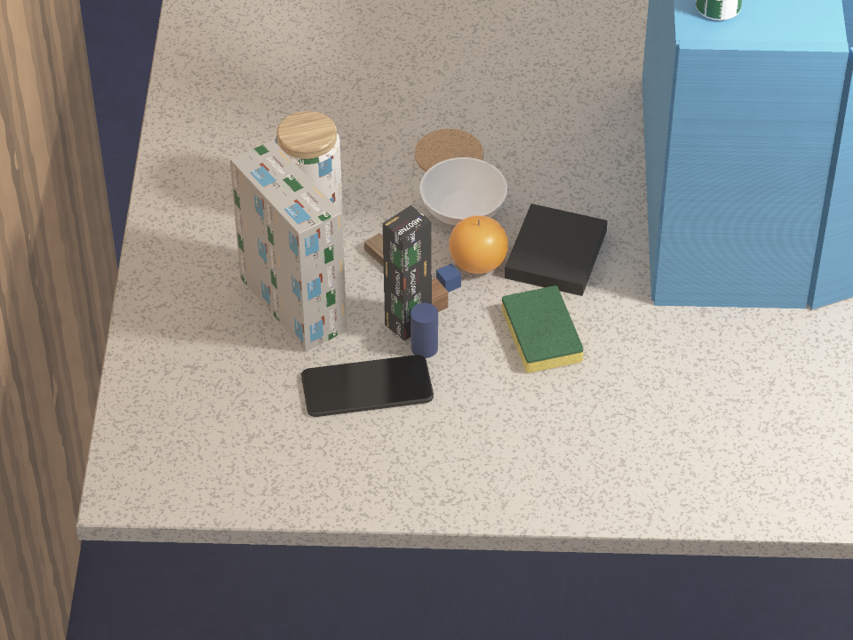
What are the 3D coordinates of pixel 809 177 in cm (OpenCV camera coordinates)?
(46.0, -17.1, 288.1)

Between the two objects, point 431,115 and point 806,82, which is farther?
point 431,115

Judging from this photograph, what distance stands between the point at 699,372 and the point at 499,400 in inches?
9.96

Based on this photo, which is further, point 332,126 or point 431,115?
point 431,115

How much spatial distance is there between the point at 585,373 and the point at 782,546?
13.45 inches

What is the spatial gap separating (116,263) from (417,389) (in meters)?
1.21

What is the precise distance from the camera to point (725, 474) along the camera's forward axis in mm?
2872

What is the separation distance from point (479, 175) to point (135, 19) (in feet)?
5.17

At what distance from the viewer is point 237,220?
118.26 inches

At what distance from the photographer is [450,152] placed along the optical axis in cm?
324.2

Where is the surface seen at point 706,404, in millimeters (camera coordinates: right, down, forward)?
(344, 103, 2946)

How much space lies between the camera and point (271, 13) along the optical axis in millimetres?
3442

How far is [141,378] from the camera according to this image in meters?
2.98

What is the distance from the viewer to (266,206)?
2.90 metres

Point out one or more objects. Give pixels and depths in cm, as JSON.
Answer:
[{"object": "bowl", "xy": [463, 189], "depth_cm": 319.1}, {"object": "sponge", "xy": [542, 329], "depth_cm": 299.6}]

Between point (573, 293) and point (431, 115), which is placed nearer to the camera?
point (573, 293)

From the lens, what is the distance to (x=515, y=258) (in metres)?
3.08

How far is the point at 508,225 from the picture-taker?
315.4cm
